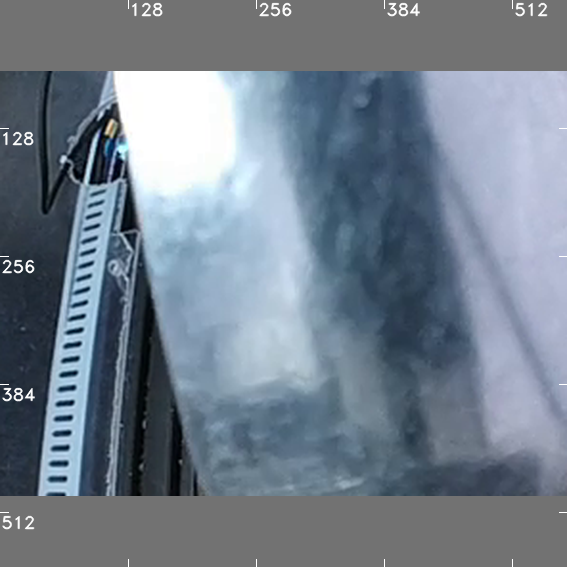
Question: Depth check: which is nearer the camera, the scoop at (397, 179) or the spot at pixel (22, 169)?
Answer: scoop at (397, 179)

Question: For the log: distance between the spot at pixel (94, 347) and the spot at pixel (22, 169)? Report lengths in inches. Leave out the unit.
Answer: 9

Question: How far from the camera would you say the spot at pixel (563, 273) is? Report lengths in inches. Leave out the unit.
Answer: 2

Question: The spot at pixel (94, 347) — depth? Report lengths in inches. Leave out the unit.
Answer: 18

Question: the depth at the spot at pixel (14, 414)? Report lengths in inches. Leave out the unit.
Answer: 18

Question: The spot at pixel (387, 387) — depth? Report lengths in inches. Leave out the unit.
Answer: 2

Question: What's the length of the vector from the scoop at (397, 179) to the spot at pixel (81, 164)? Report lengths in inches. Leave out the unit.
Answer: 21

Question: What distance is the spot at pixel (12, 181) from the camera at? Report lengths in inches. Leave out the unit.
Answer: 23

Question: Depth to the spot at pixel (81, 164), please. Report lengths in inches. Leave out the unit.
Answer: 21

